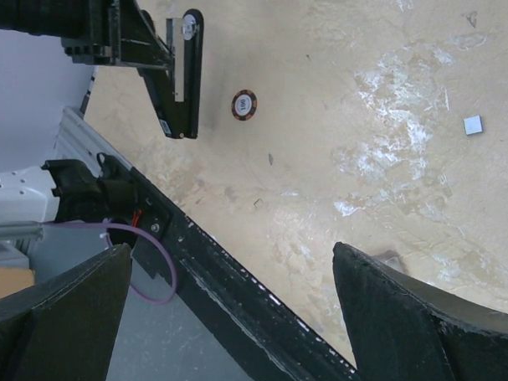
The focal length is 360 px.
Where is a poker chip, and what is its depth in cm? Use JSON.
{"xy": [244, 104], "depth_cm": 47.2}
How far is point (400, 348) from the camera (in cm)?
8.8
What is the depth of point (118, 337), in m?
0.654
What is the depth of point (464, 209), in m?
0.325
